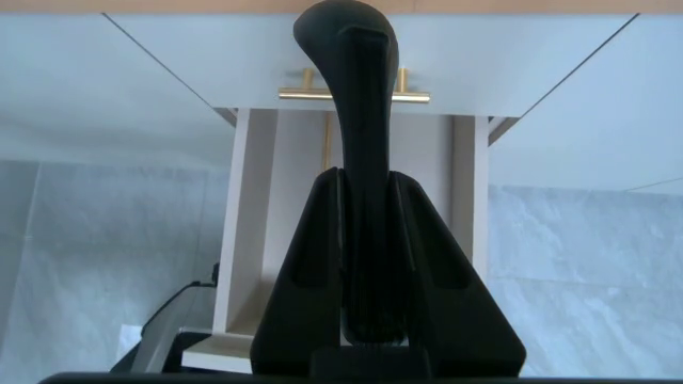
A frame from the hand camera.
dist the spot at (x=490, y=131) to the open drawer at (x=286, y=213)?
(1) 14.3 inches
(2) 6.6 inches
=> (1) 14.3 inches
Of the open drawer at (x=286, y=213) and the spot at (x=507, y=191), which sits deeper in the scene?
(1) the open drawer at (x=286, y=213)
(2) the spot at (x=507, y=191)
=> (2) the spot at (x=507, y=191)
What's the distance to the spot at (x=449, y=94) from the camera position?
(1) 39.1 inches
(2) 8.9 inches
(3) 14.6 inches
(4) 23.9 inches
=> (3) 14.6 inches
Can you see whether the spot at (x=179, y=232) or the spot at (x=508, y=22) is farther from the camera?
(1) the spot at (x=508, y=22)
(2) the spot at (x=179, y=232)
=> (2) the spot at (x=179, y=232)
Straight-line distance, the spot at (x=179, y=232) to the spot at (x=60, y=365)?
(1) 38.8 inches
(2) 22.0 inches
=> (2) 22.0 inches
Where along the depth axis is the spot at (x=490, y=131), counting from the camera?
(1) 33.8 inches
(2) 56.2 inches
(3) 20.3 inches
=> (3) 20.3 inches
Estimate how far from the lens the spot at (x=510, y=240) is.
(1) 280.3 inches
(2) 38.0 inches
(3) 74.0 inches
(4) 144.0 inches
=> (2) 38.0 inches
